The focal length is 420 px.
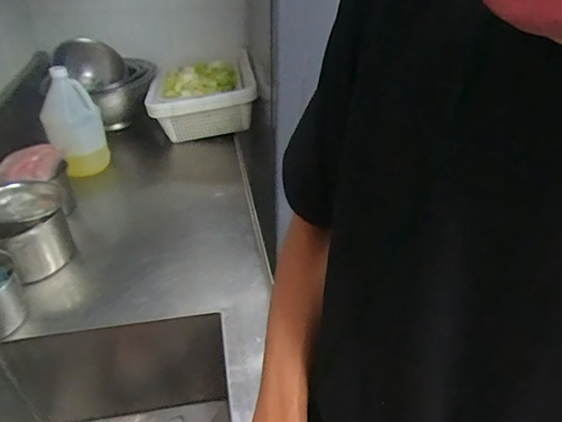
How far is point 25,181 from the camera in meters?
0.905

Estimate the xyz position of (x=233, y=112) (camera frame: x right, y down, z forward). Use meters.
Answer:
(-0.144, -0.298, 1.278)

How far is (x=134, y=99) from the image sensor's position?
4.466ft

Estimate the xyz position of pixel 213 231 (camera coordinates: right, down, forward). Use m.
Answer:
(-0.166, 0.050, 1.036)

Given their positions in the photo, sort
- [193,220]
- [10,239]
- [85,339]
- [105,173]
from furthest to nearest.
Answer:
[105,173] > [193,220] > [85,339] > [10,239]

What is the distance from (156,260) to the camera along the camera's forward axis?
947mm

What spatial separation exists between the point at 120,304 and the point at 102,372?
250 millimetres

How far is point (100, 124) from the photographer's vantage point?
1.185 meters

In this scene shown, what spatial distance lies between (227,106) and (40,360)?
81.6 cm

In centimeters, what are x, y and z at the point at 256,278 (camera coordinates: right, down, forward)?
(-5.1, 14.2, 89.5)

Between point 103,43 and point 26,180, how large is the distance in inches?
23.14

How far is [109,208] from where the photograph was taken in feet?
4.056

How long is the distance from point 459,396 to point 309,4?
82.1 cm

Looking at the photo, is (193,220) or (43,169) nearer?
(43,169)

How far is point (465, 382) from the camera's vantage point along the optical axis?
0.828 feet

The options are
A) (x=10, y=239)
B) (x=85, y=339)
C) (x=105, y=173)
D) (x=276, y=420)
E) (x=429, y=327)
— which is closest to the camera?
(x=429, y=327)

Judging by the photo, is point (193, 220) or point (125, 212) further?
point (125, 212)

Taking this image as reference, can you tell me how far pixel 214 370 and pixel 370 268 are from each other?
2.981 feet

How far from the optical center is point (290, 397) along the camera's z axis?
0.409m

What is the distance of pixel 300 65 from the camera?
36.67 inches

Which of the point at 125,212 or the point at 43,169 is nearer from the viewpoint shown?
the point at 43,169

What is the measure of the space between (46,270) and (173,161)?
0.539m

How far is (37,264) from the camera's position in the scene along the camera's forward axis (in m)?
0.862
